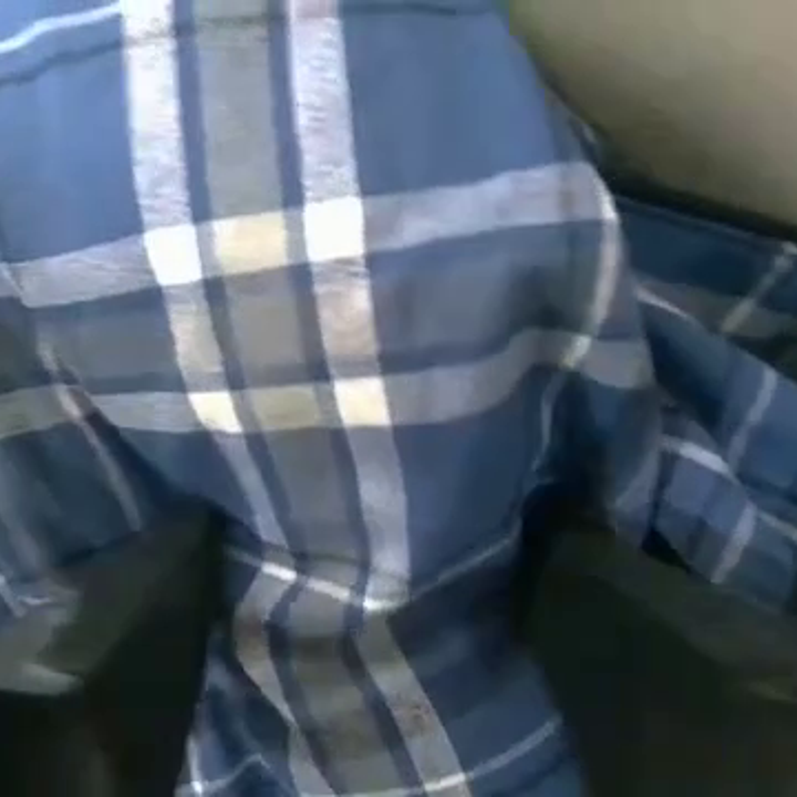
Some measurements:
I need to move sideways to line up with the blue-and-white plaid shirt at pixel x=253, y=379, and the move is 1.6 centimeters left.
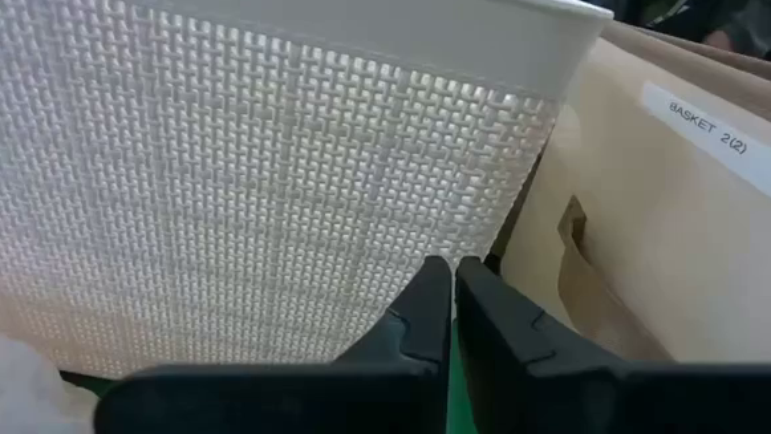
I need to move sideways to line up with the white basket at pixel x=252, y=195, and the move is 6.4 centimeters left.
